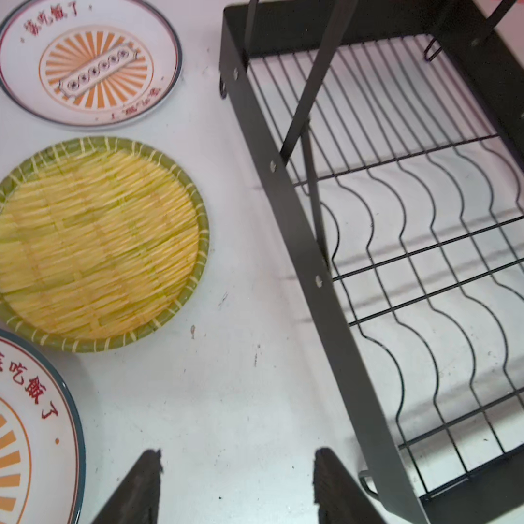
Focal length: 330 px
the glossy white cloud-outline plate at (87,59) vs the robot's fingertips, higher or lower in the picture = higher
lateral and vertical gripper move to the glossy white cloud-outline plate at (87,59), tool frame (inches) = 5.9 to the left / 5.2 up
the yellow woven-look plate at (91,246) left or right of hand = left
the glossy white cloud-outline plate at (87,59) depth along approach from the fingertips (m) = 0.340
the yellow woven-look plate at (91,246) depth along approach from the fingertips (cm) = 19.6
